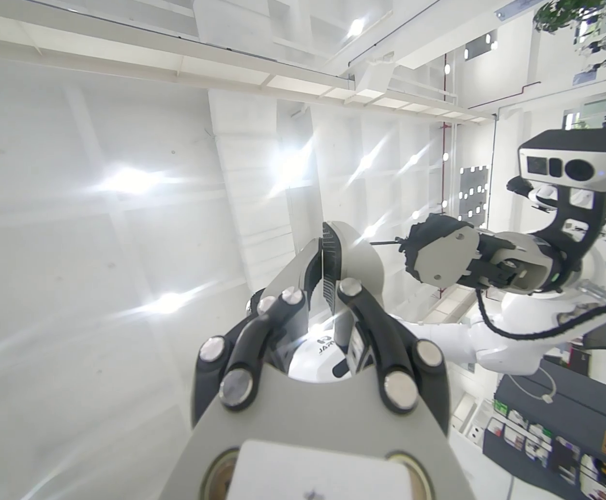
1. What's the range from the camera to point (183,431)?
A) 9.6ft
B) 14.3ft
A
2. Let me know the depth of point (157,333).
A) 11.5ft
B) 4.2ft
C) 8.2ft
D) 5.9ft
C
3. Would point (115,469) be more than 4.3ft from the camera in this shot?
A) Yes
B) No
A
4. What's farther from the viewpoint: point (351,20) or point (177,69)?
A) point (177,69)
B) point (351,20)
B
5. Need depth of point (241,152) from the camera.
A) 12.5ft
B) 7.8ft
B
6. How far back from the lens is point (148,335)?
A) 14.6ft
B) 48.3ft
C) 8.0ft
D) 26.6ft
C
